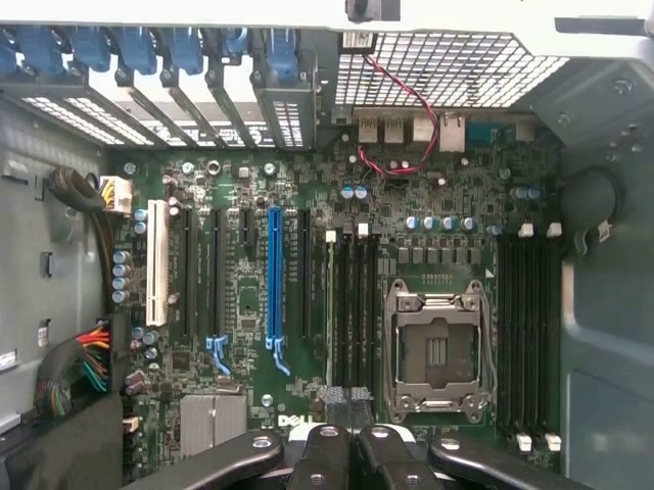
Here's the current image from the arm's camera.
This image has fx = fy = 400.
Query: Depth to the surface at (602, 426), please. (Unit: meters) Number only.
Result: 0.253
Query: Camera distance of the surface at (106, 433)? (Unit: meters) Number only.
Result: 0.244
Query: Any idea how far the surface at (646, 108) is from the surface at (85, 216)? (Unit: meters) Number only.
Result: 0.323
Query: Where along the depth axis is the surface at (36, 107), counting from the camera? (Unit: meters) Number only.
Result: 0.207
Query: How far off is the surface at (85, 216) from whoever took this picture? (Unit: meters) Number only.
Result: 0.264
